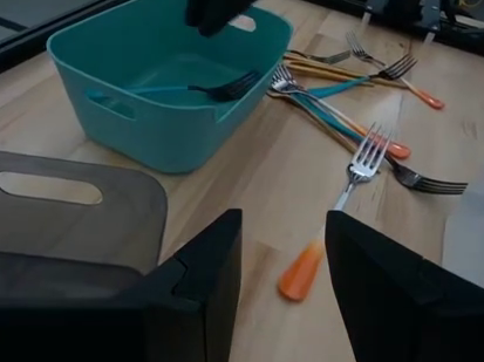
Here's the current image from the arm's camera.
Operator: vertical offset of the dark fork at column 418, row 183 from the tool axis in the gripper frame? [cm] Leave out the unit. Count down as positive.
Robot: +8.0
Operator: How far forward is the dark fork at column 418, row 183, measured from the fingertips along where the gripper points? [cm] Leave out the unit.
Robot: 22.8
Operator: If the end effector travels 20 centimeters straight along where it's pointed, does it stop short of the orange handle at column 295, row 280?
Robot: No
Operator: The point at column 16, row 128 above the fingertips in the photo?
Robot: Yes
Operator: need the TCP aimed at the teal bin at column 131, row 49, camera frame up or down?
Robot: up
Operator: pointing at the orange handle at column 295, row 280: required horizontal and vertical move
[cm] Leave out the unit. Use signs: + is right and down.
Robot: +1.7, +10.8
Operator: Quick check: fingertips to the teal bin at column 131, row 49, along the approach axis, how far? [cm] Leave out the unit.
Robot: 29.4
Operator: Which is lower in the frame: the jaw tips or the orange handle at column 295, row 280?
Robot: The orange handle at column 295, row 280
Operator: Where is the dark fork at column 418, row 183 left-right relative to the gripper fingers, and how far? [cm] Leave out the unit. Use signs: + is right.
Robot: +14.0
